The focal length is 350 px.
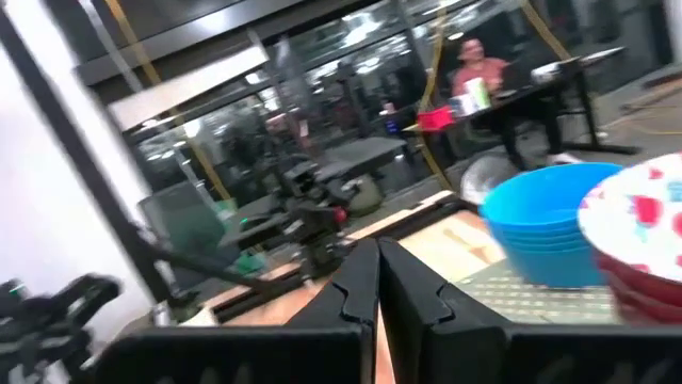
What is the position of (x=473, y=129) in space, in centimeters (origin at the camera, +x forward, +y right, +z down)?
(315.0, 117.6, -58.0)

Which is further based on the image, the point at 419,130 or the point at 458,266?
the point at 419,130

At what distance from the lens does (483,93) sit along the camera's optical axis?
270.6 cm

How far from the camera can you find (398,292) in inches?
3.00

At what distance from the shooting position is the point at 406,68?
3763mm

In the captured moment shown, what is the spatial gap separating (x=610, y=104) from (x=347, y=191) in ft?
13.785

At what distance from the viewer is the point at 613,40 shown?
3.683 meters

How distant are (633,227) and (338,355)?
224 mm

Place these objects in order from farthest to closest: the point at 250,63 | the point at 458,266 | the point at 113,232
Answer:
the point at 250,63 → the point at 113,232 → the point at 458,266

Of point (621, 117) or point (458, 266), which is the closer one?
point (458, 266)

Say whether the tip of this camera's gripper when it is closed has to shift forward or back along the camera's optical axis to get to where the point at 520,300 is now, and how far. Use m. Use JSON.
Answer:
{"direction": "forward", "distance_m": 0.186}

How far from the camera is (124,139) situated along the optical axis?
3.462m

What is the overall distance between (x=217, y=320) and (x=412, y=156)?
3.249 metres

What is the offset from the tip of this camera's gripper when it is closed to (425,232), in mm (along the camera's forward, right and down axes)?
(740, 187, 77)

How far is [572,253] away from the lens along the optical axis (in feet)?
0.856

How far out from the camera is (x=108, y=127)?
3333 mm

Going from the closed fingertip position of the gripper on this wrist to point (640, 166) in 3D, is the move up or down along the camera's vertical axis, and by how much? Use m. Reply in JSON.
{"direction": "up", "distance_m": 0.034}

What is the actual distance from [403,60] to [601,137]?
6.702 feet

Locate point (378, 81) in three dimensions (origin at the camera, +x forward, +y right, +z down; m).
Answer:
(3.783, 0.369, -1.222)

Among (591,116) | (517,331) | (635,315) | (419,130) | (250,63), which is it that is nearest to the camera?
(517,331)

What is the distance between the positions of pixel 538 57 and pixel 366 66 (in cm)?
186.8

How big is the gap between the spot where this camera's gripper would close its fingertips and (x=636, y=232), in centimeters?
17.2

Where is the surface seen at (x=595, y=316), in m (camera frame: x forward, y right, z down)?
(0.247, 0.181, 0.089)

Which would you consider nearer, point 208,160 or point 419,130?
point 419,130

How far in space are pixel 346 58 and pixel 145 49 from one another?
2012 mm

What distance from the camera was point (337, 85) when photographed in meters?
3.658

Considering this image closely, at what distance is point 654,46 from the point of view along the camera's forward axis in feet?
12.209
